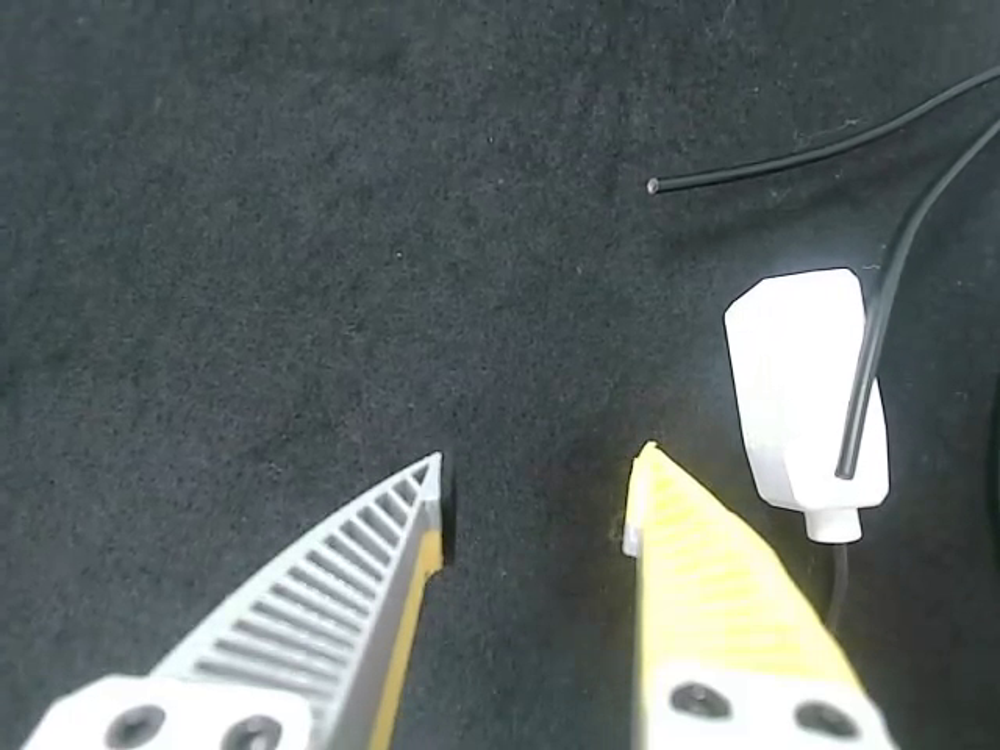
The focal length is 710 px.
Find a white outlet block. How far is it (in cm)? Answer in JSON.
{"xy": [803, 389], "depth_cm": 14.4}
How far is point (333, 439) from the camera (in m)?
0.17
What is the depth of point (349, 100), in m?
0.18
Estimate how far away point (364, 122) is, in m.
0.18
